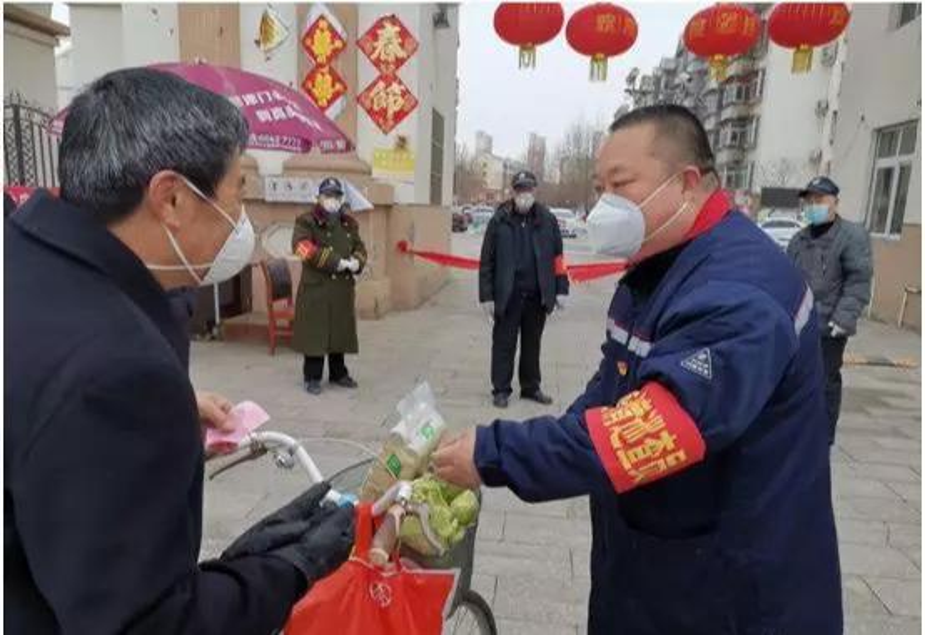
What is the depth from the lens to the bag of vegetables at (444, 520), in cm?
140.1
